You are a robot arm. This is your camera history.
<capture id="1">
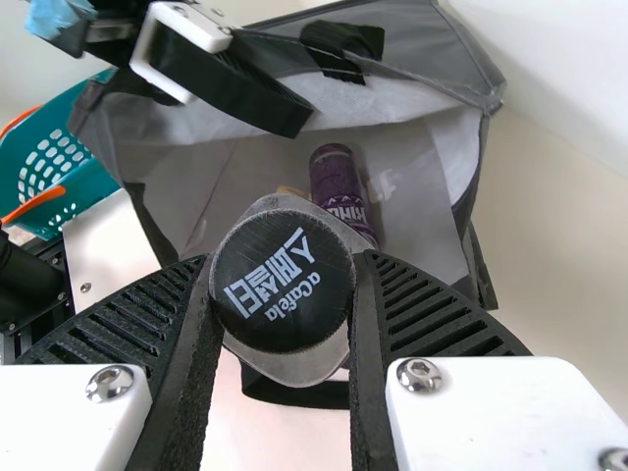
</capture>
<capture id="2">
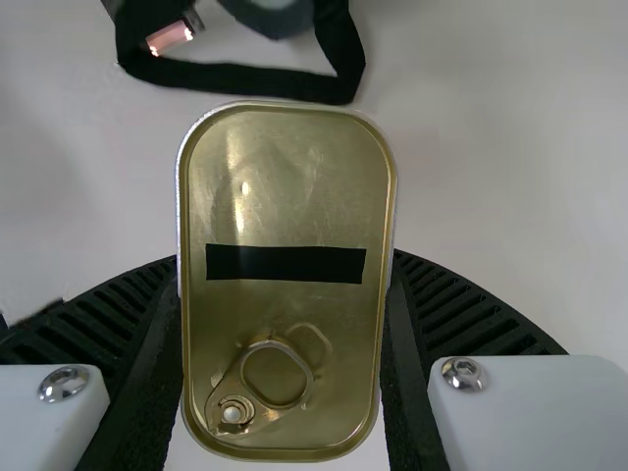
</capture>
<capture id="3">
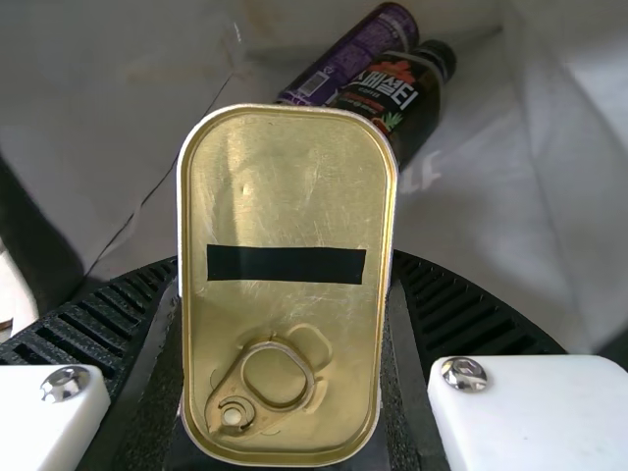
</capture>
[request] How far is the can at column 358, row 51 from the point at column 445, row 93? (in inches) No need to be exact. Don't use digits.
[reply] Four inches.
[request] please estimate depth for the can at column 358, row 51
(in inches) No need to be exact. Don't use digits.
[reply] Thirteen inches.
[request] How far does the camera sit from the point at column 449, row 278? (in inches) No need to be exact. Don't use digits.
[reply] Four inches.
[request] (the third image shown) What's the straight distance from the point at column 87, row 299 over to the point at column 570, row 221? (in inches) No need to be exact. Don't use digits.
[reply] Twelve inches.
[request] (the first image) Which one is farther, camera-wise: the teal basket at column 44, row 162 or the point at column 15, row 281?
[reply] The teal basket at column 44, row 162.
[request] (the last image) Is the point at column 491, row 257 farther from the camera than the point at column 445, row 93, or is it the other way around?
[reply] The point at column 445, row 93.
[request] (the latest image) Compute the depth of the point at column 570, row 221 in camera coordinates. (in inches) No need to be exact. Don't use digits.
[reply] Eleven inches.
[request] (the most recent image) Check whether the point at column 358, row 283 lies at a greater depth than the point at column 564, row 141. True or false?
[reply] False.
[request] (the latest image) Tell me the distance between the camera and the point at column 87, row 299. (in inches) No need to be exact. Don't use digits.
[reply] Three inches.
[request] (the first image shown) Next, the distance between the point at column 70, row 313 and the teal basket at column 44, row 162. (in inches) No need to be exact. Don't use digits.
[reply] Fifteen inches.
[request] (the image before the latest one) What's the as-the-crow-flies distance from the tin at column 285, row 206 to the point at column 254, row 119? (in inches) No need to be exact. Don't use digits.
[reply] One inch.
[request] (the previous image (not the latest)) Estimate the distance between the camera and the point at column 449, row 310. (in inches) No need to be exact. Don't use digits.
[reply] Three inches.
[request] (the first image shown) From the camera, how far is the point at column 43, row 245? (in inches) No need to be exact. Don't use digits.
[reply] Twenty-two inches.
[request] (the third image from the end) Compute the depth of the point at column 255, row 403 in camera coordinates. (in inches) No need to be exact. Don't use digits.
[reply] Fourteen inches.
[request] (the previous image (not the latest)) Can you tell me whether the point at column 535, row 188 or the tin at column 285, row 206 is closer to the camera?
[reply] The tin at column 285, row 206.
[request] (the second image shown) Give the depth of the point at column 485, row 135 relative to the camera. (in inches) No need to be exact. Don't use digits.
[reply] Eleven inches.
